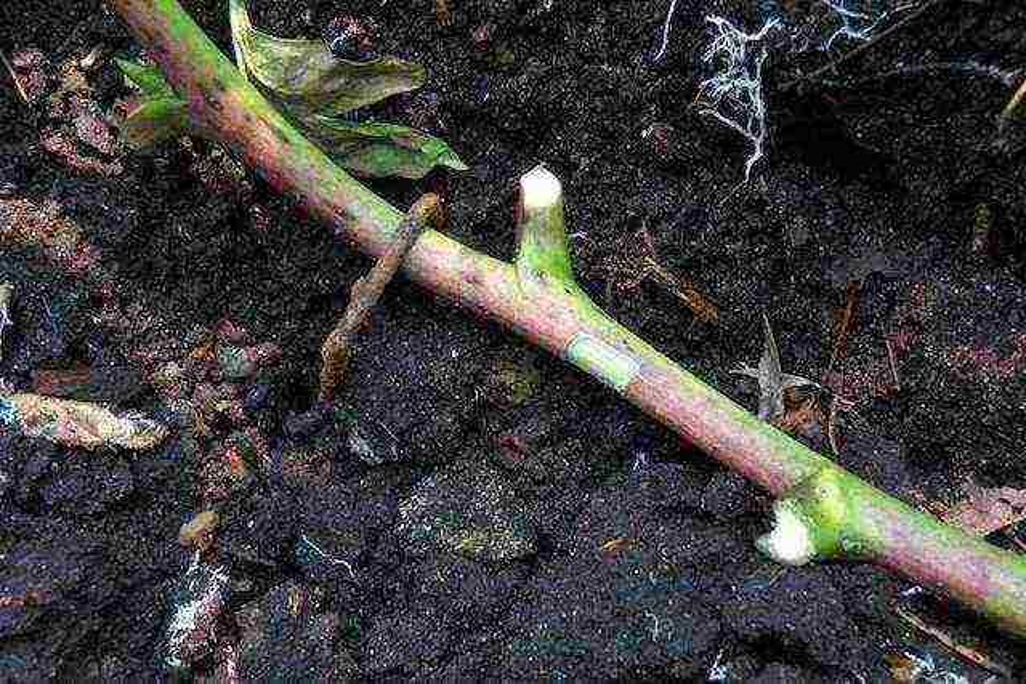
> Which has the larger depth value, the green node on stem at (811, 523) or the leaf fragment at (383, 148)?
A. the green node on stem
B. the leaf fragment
B
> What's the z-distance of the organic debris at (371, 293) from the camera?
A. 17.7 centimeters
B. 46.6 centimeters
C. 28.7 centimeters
C
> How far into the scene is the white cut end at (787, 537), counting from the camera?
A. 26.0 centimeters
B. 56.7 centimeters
A
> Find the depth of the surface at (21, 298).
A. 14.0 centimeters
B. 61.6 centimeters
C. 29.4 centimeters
C
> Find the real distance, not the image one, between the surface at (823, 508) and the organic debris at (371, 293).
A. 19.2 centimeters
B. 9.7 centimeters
B
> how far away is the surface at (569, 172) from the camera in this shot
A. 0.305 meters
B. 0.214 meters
A
